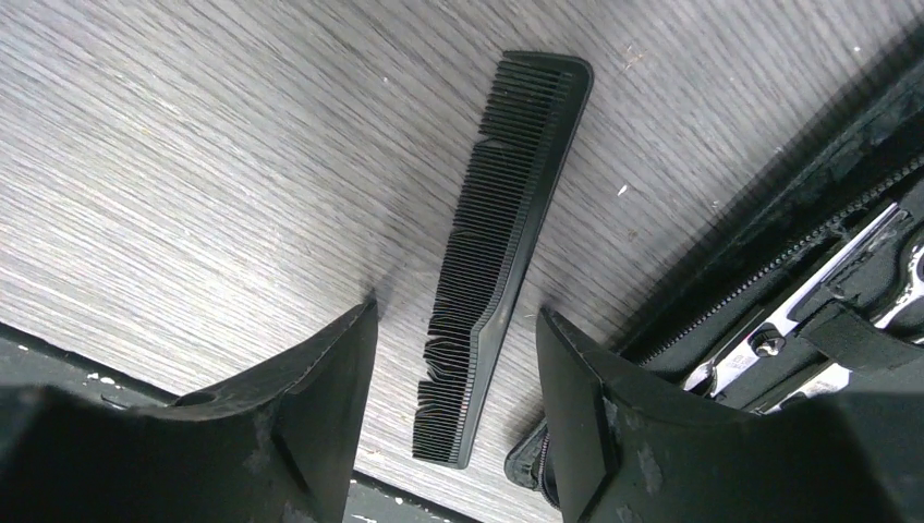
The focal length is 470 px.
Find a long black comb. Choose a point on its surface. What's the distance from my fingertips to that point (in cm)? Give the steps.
Where the fingertips would meet: at (454, 316), depth: about 14.9 cm
Long black comb: at (540, 89), depth: about 10.4 cm
Forward = object depth - fingertip depth = 10.4 - 14.9 = -4.5 cm
Right of the fingertips: about 2.0 cm
Down from the fingertips: about -5.5 cm
Total distance = sqrt(forward^2 + right^2 + down^2) = sqrt((-4.5)^2 + 2.0^2 + (-5.5)^2) = 7.4 cm
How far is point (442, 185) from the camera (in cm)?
12.2
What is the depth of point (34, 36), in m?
0.102
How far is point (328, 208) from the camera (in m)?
0.128
